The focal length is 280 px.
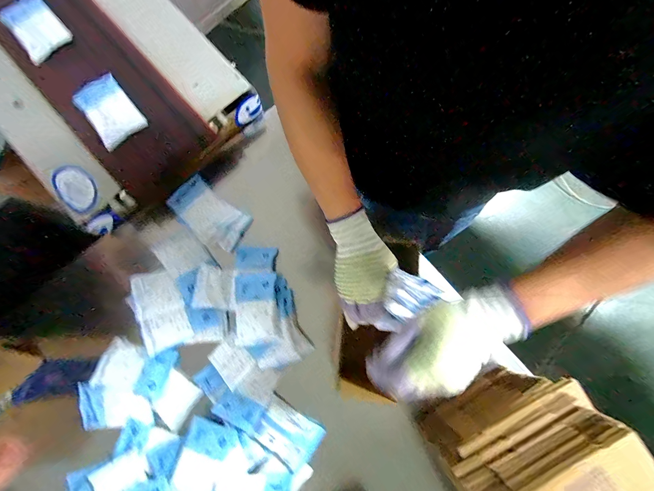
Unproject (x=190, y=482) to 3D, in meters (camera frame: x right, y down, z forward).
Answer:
(-0.250, 0.434, 0.518)

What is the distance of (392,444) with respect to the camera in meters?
0.65

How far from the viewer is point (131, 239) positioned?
0.69 metres

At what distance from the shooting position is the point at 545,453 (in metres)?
0.39

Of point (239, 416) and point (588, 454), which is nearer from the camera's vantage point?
point (588, 454)

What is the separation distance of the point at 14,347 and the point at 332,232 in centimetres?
67.3

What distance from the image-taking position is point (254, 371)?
54.9 cm

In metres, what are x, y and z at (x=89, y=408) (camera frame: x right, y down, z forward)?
(-0.472, 0.324, 0.560)

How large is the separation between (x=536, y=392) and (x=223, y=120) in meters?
0.76

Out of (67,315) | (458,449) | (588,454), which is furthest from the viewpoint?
(67,315)

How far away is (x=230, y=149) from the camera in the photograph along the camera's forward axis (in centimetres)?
68.0

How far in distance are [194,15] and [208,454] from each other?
745 millimetres

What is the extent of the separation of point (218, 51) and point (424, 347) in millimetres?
571

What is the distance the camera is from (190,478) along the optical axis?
51.9cm

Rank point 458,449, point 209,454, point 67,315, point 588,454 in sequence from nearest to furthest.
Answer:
1. point 588,454
2. point 458,449
3. point 209,454
4. point 67,315

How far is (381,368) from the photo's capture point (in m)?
0.29

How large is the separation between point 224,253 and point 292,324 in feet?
0.67

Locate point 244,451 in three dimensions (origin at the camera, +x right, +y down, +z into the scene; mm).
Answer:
(-156, 392, 536)

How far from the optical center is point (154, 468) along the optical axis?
0.53 m

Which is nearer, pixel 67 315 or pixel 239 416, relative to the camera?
pixel 239 416

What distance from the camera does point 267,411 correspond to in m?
0.55

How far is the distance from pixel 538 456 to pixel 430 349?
11.70 inches
